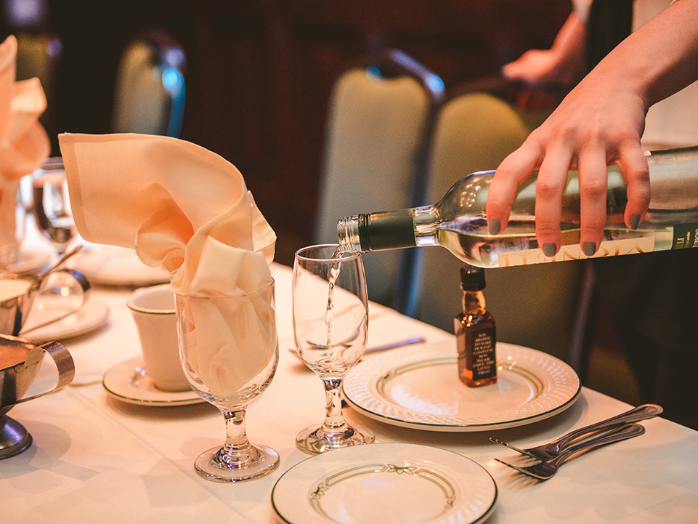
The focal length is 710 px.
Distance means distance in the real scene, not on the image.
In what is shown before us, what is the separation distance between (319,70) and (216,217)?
11.0 ft

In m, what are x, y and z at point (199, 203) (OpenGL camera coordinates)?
(-0.14, 0.05, -0.64)

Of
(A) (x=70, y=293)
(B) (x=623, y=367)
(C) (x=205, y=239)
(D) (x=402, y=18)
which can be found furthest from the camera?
(D) (x=402, y=18)

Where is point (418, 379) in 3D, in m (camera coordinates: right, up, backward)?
(0.09, -0.15, -0.88)

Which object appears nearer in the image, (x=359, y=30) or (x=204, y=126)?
(x=359, y=30)

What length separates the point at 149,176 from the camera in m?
0.63

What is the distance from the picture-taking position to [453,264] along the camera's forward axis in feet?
4.59

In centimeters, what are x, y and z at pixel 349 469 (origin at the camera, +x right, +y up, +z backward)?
(0, -19, -65)

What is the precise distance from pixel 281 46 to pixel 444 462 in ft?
11.9

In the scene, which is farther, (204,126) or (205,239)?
(204,126)

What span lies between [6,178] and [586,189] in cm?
103

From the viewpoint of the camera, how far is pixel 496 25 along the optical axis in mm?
3081

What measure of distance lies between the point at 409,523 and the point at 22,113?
105 cm

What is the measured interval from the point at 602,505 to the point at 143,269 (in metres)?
0.93

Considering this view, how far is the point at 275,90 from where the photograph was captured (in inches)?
161

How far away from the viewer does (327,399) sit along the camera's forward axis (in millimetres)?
748

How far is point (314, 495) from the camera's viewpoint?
1.99 ft

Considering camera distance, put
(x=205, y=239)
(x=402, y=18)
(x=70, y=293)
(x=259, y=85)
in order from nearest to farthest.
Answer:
(x=205, y=239), (x=70, y=293), (x=402, y=18), (x=259, y=85)

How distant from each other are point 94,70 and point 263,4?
54.0 inches

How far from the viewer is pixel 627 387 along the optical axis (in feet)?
7.74

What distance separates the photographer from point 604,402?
813 mm

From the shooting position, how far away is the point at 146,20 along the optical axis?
15.0 feet

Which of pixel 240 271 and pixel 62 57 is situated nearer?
pixel 240 271
